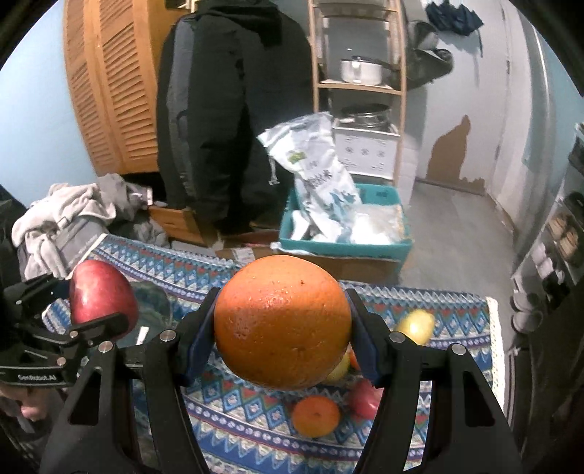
depth reading for the small orange at (316, 416)	22.2cm.
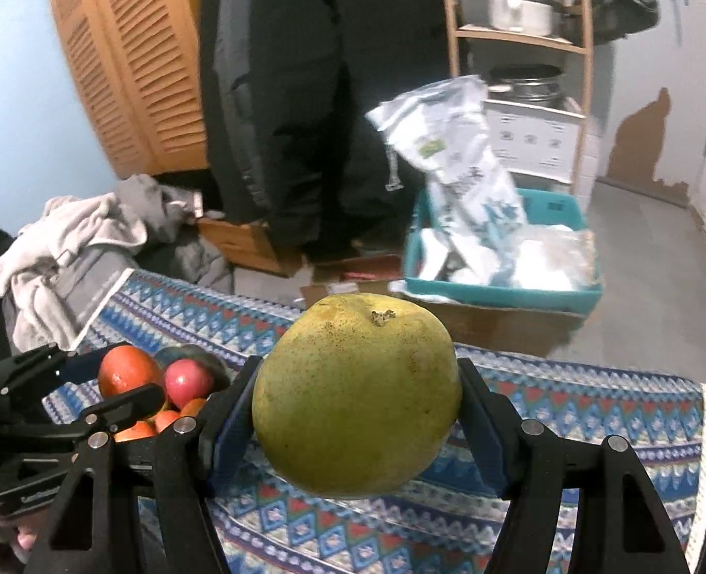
depth reading for the red apple at (189, 382)	36.9cm.
